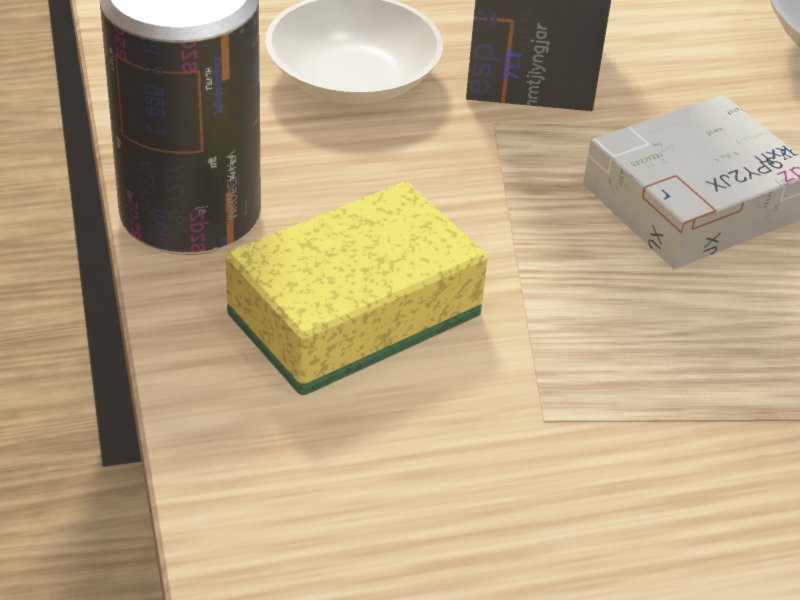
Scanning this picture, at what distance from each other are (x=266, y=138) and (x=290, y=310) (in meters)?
0.17

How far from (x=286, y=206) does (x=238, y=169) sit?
0.190 feet

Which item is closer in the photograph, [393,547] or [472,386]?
[393,547]

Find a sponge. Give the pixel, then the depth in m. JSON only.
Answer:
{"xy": [354, 286], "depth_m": 0.644}

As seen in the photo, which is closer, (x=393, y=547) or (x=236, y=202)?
(x=393, y=547)

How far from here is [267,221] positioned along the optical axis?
72.8 cm

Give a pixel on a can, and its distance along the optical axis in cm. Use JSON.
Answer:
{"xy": [184, 120], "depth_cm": 65.2}

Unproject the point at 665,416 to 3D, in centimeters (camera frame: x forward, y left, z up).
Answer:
(64.7, -11.1, -4.9)

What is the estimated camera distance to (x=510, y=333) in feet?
2.23

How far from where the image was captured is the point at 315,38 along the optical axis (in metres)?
0.83

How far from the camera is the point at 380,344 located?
0.66m

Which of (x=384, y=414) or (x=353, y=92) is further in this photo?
(x=353, y=92)

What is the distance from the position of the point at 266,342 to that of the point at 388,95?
181 millimetres

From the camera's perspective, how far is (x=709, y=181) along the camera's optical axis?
2.361ft

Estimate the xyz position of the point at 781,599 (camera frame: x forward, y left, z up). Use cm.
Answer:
(58.1, -14.3, -11.2)

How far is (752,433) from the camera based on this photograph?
0.64m

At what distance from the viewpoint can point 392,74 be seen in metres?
0.82

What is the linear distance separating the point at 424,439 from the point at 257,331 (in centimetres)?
8.7

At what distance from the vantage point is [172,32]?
2.050ft
